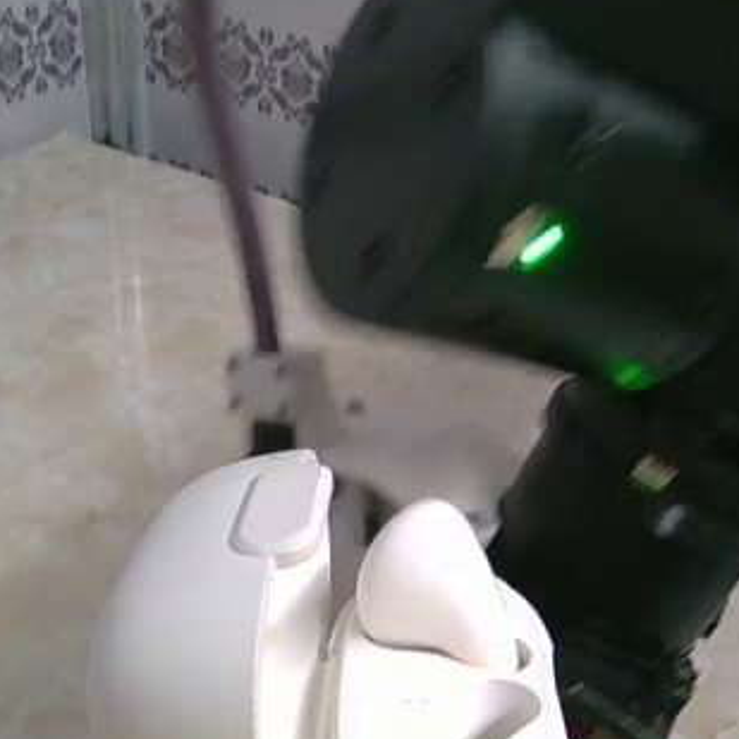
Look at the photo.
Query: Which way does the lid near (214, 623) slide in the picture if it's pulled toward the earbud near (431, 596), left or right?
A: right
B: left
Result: A: right
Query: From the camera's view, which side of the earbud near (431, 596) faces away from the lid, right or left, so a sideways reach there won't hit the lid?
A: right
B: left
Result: A: right
